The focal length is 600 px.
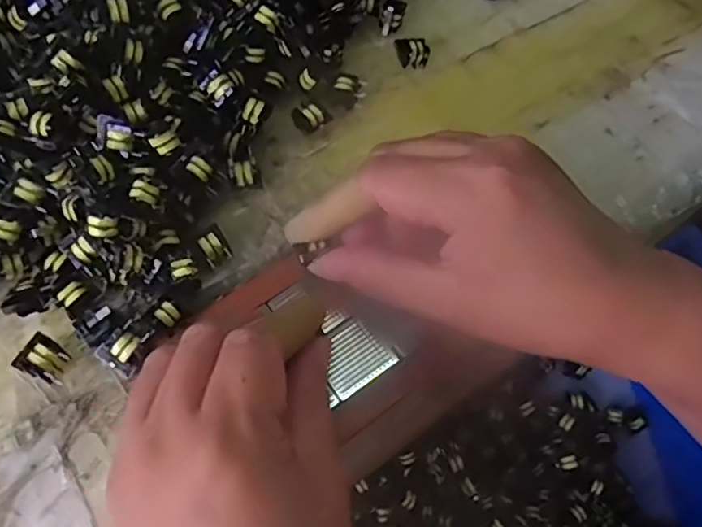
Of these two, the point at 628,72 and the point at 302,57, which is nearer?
the point at 302,57

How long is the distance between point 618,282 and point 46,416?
207 mm

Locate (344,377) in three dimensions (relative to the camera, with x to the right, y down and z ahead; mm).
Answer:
(-3, 44, 232)

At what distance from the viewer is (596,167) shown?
0.953 ft

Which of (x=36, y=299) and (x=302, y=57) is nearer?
(x=36, y=299)

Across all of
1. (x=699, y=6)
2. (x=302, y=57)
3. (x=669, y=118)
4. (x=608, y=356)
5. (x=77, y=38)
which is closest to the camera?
(x=608, y=356)

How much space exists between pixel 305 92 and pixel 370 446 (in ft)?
0.546

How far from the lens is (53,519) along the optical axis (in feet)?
0.669

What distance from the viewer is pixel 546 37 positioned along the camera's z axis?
0.326 metres

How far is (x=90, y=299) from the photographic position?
9.02 inches

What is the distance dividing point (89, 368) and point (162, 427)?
8.3 centimetres

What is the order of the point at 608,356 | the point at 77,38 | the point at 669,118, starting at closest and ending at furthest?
1. the point at 608,356
2. the point at 77,38
3. the point at 669,118

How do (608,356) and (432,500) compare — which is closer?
(608,356)

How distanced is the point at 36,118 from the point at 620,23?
0.305 meters

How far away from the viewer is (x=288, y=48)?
27.8 cm

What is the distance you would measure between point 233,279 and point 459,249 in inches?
3.81

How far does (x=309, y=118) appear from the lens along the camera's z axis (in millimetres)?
271

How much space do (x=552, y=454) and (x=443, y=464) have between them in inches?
3.39

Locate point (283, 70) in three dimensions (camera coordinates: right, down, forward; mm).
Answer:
(-32, -92, 282)

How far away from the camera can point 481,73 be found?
0.308 meters

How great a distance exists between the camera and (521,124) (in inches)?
11.51

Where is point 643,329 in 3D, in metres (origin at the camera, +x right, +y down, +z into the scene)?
(0.099, 0.022, 0.202)

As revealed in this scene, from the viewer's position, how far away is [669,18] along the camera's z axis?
340 mm
